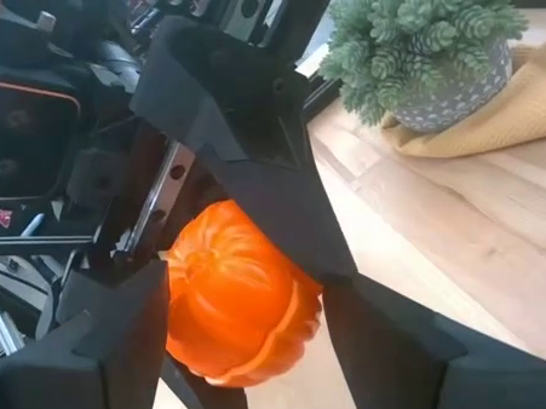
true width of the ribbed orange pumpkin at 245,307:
2 inches
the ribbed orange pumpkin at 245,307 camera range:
4 inches
